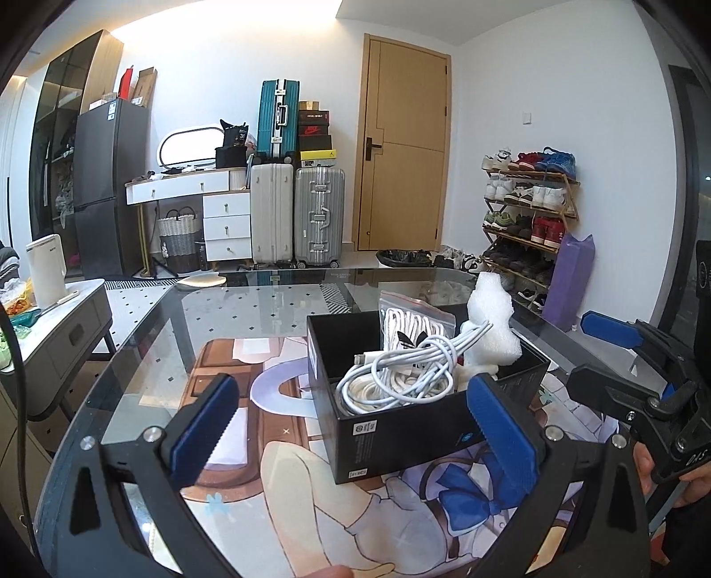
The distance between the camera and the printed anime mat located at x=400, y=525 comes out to 12 centimetres.
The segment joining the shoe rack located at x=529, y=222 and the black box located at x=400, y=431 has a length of 170 centimetres.
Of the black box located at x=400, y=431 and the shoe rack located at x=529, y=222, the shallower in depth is the black box.
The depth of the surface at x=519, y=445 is 6 centimetres.
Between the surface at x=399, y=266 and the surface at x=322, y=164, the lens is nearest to the surface at x=399, y=266.
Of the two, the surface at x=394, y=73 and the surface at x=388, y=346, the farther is the surface at x=394, y=73.
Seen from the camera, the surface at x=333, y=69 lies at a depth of 171 centimetres.
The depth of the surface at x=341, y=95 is 183 centimetres.
